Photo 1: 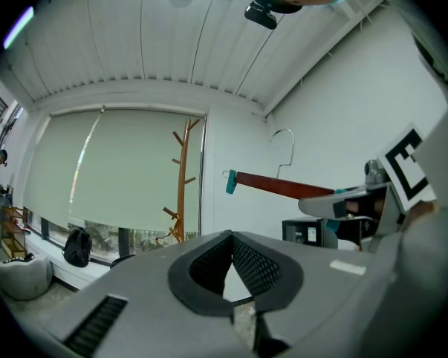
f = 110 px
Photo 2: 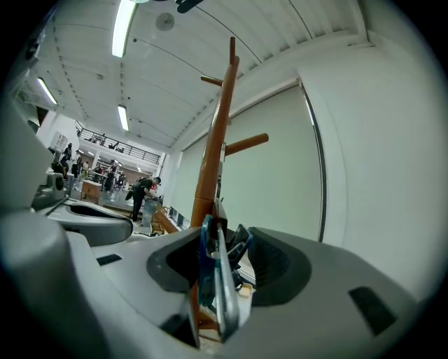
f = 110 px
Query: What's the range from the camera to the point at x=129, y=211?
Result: 9.9 ft.
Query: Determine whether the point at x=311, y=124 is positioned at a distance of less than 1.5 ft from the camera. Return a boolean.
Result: False
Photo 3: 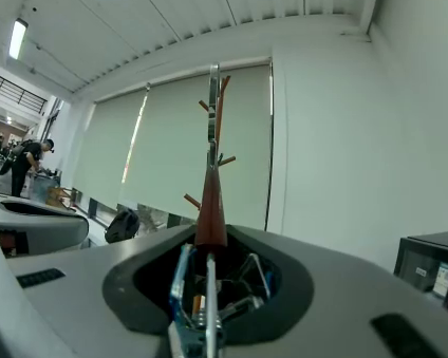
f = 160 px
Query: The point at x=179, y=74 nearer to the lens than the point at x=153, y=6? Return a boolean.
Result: False
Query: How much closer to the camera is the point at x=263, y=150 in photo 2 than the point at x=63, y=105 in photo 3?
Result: 6.0 ft.
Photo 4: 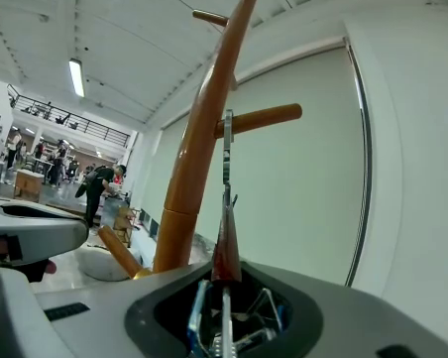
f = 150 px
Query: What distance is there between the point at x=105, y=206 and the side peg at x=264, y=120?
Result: 12.1 ft.
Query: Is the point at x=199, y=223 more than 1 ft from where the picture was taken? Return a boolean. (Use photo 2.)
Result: False
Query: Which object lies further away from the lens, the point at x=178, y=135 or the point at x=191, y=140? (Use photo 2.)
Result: The point at x=178, y=135.
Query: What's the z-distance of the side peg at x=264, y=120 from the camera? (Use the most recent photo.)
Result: 0.5 ft.
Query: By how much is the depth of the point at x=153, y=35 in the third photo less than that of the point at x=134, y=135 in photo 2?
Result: 5.0 ft.
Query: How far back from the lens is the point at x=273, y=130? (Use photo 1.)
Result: 5.3 ft.
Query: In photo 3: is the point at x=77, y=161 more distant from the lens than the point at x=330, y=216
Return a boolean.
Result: True
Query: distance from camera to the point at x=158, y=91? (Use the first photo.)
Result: 4.0 ft.
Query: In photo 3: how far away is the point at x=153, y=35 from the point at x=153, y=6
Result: 1.4 ft.
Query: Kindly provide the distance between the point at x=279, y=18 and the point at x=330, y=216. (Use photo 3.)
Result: 6.0 ft.
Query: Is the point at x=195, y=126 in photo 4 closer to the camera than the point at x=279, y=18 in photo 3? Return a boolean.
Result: True
